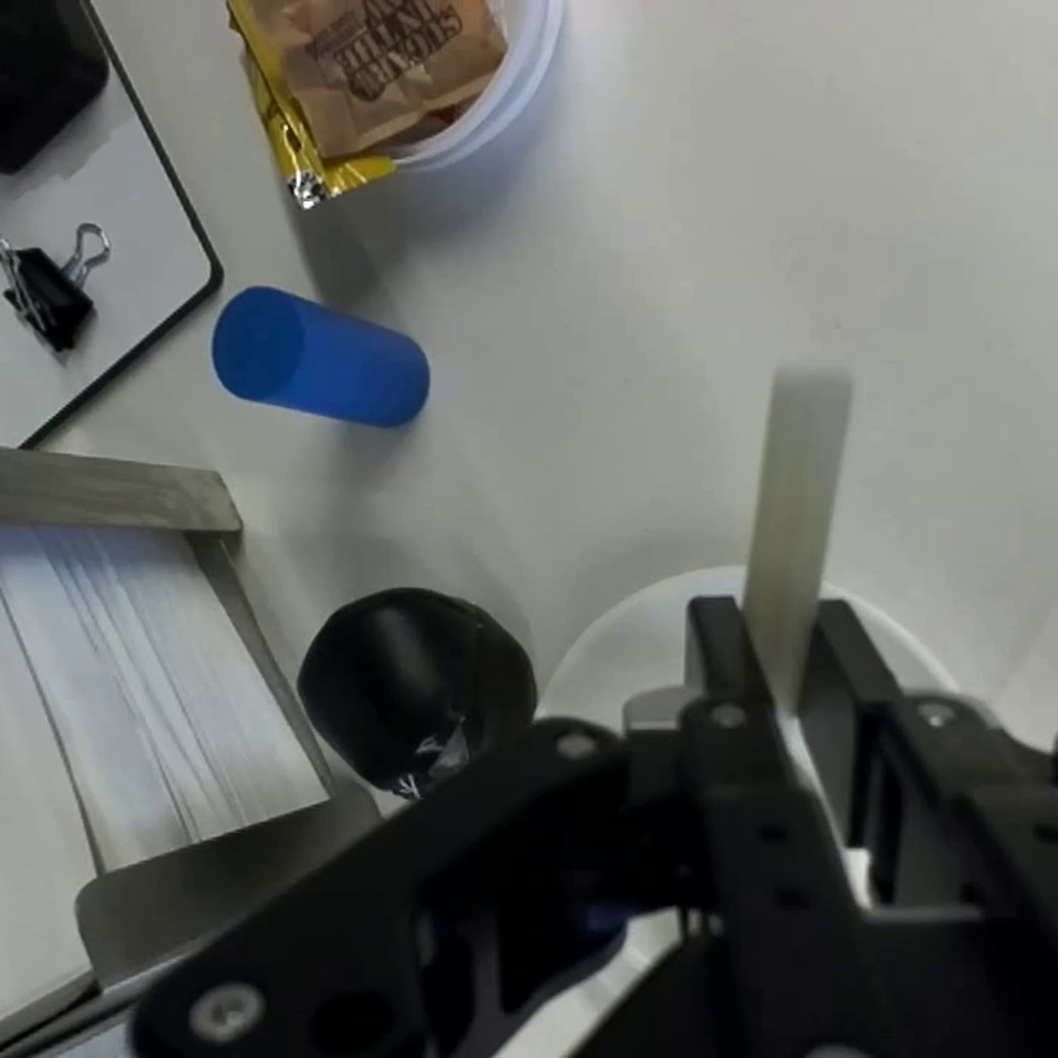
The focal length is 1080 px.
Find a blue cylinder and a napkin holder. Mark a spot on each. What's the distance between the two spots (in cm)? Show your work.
Blue cylinder: at (324, 357), depth ≈ 28.2 cm
Napkin holder: at (77, 492), depth ≈ 30.0 cm
Difference across the image ≈ 8.1 cm
Depth difference = 30.0 - 28.2 = 1.8 cm
Straight-line distance = √(difference across the image² + depth difference²) = √(8.1² + 1.8²) = 8.3 cm
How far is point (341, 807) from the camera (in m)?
0.316
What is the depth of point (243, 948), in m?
0.090
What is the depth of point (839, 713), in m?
0.147
